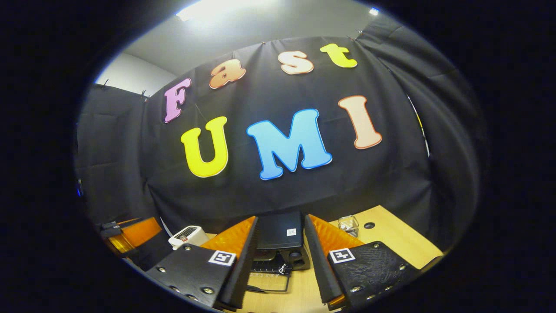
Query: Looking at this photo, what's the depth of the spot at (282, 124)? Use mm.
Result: roughly 613 mm
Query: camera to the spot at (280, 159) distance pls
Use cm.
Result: roughly 62.0 cm
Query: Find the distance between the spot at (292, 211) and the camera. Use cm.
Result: roughly 63.4 cm
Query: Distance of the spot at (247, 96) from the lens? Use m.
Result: roughly 0.621 m
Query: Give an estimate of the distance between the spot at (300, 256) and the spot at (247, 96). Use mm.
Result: roughly 780 mm
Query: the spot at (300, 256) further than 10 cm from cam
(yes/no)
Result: yes
